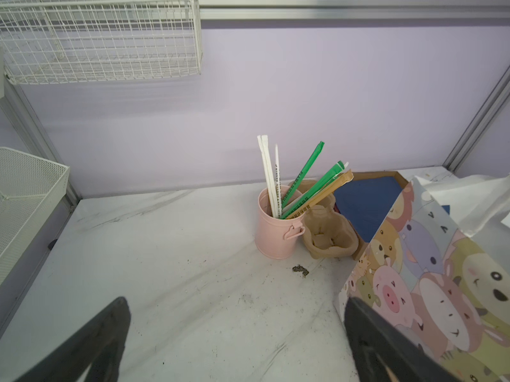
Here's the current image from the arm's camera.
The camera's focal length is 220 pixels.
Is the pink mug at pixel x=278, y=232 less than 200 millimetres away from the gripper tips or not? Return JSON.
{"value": false}
